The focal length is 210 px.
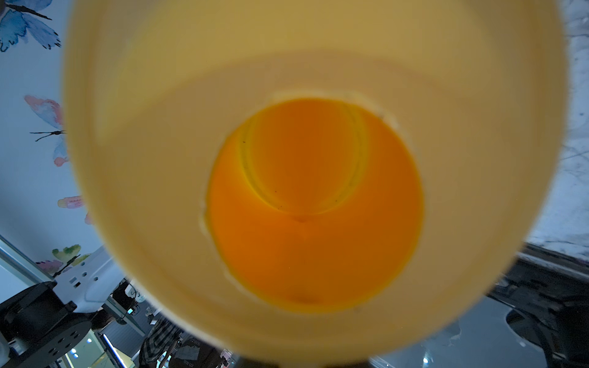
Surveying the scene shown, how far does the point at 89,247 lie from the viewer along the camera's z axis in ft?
1.79

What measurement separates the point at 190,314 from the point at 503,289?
0.39 metres

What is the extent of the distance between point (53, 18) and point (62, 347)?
55.5cm

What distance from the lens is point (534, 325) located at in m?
0.28

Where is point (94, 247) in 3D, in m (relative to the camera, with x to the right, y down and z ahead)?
(-0.536, 0.158, 0.552)

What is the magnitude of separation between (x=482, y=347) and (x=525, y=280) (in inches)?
7.19

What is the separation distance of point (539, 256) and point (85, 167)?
1.344 feet

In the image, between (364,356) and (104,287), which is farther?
(104,287)

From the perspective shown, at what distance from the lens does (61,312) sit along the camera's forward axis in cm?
28.6

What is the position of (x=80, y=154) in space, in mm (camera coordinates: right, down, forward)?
(-73, -9, 70)

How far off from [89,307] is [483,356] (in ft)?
2.12

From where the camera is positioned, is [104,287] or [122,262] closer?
[122,262]

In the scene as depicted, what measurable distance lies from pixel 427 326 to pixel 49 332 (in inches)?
17.76

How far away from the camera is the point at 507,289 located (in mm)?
272

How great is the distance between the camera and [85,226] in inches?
20.84

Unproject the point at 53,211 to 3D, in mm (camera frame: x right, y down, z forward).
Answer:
(-565, 60, 483)

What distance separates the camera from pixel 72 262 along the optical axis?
527 millimetres

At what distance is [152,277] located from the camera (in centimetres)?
6.0

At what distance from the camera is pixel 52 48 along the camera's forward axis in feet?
1.38

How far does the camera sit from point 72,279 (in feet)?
0.98
